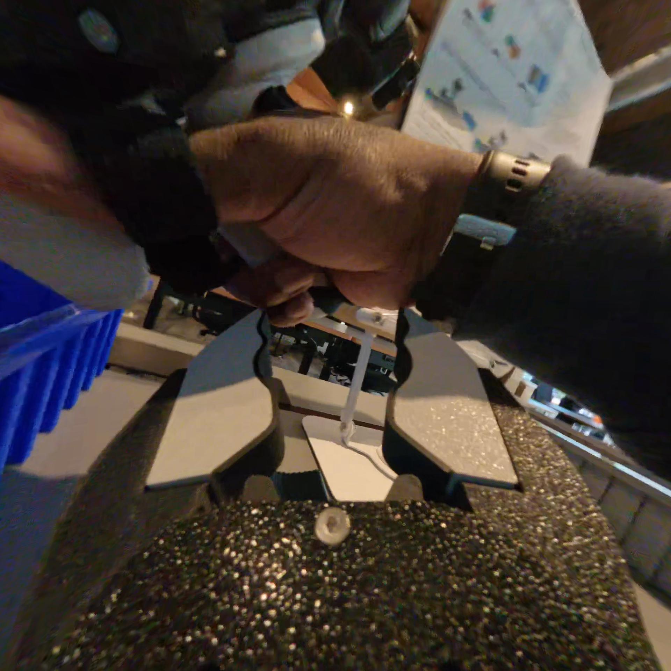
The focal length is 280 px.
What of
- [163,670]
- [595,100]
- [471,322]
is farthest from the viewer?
[595,100]

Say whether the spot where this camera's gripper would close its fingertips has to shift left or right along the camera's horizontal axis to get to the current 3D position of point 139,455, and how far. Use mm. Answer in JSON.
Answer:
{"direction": "left", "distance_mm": 44}

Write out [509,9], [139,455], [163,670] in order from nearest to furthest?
[163,670]
[139,455]
[509,9]

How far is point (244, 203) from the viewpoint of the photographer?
0.08 metres

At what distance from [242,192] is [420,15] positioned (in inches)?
171.93

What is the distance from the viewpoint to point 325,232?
0.10 m

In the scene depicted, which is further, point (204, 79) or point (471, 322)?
point (471, 322)

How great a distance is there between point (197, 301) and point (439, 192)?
1.59 meters

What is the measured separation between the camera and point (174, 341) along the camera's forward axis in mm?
446

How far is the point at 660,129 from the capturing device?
181.6 cm

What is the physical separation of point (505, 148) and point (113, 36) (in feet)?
1.45

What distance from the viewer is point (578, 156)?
0.39 meters

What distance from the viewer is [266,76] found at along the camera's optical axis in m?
0.09

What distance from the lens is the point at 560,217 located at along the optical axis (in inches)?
3.22

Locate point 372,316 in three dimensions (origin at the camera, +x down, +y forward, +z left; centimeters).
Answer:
(-2.1, 30.4, -4.0)

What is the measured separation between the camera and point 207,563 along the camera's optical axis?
44 millimetres

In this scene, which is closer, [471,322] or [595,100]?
[471,322]

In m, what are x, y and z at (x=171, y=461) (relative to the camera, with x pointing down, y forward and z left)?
(0.028, 0.063, 0.037)

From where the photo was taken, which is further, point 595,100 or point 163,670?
point 595,100

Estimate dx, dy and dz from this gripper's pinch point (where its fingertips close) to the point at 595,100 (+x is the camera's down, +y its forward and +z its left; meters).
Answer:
(-0.318, 0.252, -0.366)

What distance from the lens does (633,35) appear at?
5.988 ft

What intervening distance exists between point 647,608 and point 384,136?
46.7cm

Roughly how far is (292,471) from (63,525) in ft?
0.71

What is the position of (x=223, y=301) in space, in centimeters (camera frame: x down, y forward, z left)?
(-19.1, 159.2, 63.4)

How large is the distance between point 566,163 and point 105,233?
5.48 inches

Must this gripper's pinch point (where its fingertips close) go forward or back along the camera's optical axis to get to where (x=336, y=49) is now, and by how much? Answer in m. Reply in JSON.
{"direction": "back", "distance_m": 0.039}

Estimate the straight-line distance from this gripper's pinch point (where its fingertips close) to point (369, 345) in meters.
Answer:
0.21
